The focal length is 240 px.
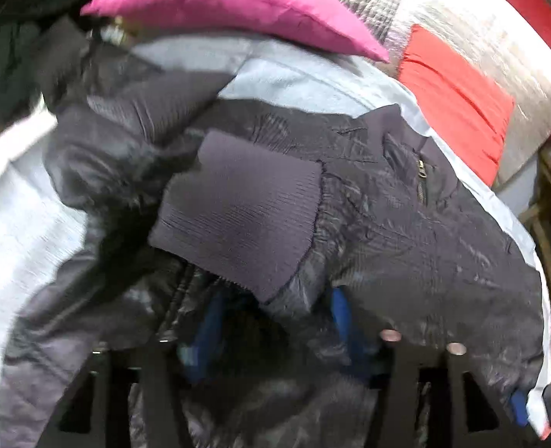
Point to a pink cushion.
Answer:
(231, 3)

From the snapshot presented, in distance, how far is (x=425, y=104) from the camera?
0.435m

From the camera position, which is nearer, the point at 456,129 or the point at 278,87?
the point at 278,87

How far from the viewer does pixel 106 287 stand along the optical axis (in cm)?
10.3

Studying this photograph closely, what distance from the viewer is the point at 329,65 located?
11.34 inches

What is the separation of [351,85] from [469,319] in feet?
1.096

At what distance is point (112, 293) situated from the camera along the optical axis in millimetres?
103

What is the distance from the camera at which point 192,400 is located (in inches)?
3.57

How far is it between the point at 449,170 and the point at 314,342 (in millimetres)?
322

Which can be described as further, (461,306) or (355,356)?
(461,306)

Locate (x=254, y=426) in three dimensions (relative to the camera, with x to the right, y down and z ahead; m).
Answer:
(-0.011, 0.106, 0.090)

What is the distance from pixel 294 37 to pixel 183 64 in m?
0.159

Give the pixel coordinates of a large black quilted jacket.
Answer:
(413, 226)

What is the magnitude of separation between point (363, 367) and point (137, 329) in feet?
0.355

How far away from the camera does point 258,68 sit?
0.271m

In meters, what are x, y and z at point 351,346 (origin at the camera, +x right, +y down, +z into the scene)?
(0.029, 0.046, 0.078)

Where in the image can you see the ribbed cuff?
[239, 211]

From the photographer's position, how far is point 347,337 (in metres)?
0.082

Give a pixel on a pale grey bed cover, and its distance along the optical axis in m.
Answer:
(300, 76), 0.278 m

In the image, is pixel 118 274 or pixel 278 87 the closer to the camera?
pixel 118 274

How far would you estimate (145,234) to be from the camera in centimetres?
12.1
